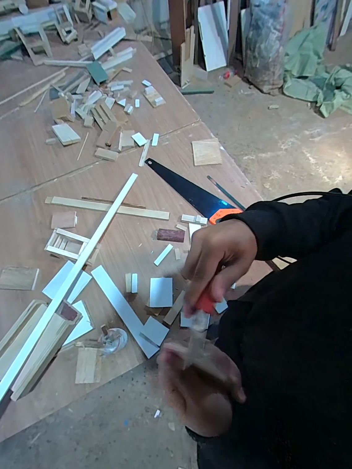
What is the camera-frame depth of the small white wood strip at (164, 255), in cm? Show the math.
Opposite edges: (171, 244), (155, 265)
Actual size across the line of sight ≈ 9.3 cm
Size in pixels = √((171 - 155)² + (265 - 244)²) = 26 px
Focal length ≈ 210 px
Depth = focal length · actual size / size in pixels = 210 · 9.3 / 26 = 75.1 cm
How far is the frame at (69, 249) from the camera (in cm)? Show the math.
Opposite edges: (49, 238), (96, 255)
Actual size across the line of sight ≈ 17.2 cm
Size in pixels = √((96 - 49)² + (255 - 238)²) = 50 px
Depth = focal length · actual size / size in pixels = 210 · 17.2 / 50 = 72.2 cm
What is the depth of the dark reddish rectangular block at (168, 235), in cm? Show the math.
Opposite edges: (156, 234), (184, 236)
Actual size across the line of sight ≈ 10.2 cm
Size in pixels = √((184 - 156)² + (236 - 234)²) = 28 px
Depth = focal length · actual size / size in pixels = 210 · 10.2 / 28 = 76.5 cm
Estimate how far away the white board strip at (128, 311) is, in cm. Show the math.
Opposite edges: (95, 268), (154, 354)
Actual size across the line of sight ≈ 34.3 cm
Size in pixels = √((154 - 95)² + (354 - 268)²) = 104 px
Depth = focal length · actual size / size in pixels = 210 · 34.3 / 104 = 69.3 cm
